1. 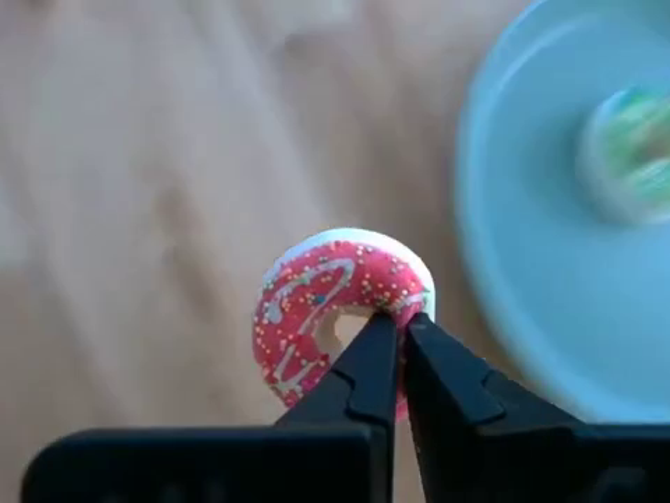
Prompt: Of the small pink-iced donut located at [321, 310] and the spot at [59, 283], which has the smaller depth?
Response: The small pink-iced donut located at [321, 310]

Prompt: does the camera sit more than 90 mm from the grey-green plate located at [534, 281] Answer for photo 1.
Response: Yes

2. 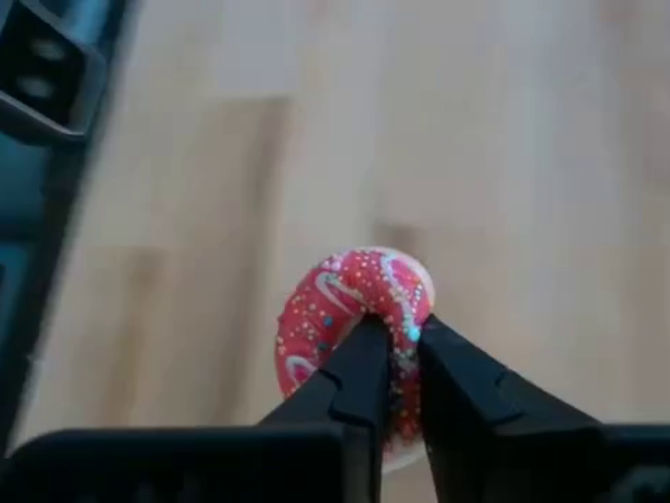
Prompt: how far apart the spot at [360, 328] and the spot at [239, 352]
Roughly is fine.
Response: 89 mm

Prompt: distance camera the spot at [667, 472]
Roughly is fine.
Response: 35 mm

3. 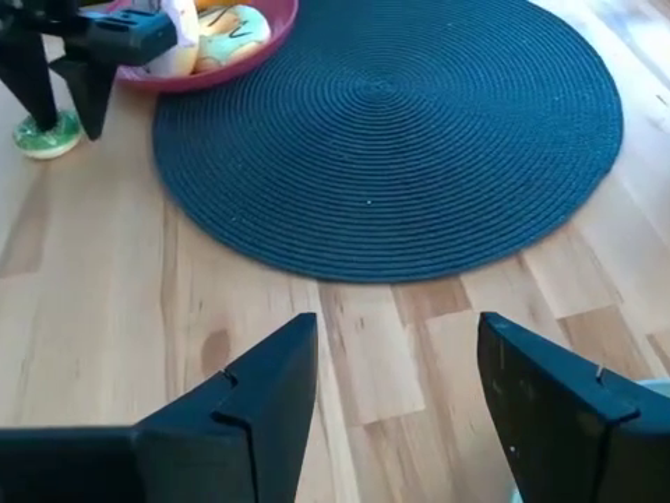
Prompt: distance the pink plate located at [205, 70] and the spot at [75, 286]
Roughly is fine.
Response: 201 mm

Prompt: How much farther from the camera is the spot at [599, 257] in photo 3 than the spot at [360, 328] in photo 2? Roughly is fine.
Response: 185 mm

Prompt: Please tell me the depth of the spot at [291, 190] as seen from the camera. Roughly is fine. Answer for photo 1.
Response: 166 mm

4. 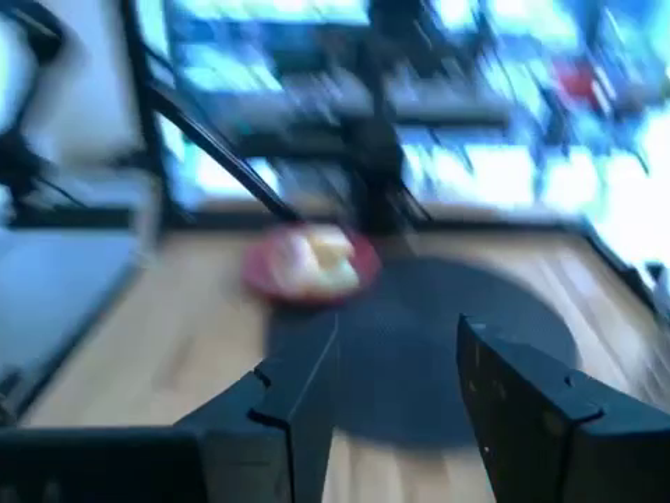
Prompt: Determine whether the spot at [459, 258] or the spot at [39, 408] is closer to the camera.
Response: The spot at [39, 408]

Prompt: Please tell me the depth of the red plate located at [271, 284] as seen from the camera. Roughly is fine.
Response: 614 mm

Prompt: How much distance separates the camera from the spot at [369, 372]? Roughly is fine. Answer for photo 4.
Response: 500 mm

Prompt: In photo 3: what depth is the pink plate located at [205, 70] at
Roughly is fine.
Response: 384 mm

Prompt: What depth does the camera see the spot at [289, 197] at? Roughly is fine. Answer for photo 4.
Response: 870 mm

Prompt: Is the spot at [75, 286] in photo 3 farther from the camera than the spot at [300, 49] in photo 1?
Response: Yes

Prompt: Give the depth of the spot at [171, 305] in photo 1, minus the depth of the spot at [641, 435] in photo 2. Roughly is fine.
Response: 124 mm

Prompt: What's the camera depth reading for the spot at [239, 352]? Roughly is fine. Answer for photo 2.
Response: 171 mm

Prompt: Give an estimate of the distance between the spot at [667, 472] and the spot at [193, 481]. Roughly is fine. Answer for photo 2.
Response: 39 mm

